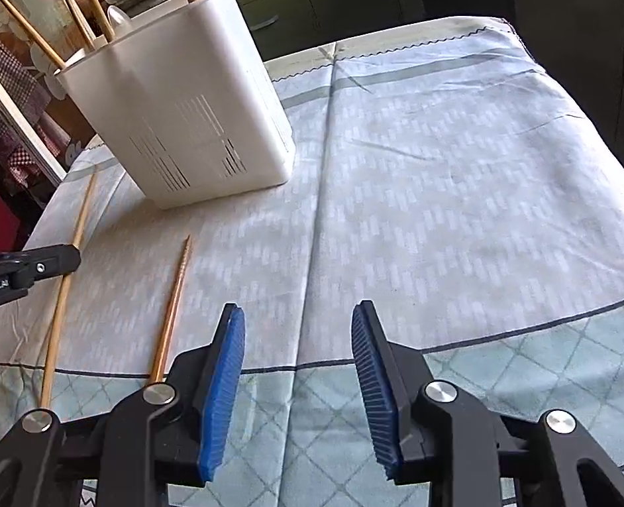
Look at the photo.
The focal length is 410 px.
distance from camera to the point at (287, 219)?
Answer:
29.1 cm
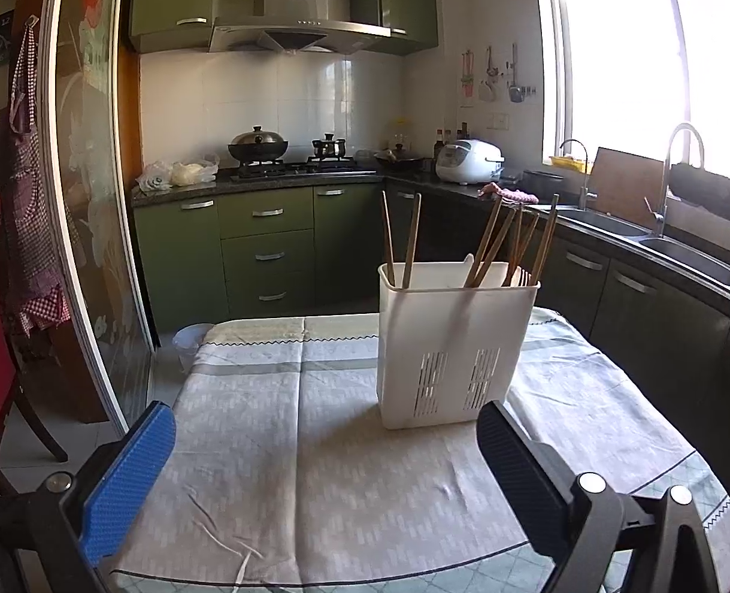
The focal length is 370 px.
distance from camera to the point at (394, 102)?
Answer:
231.4 cm
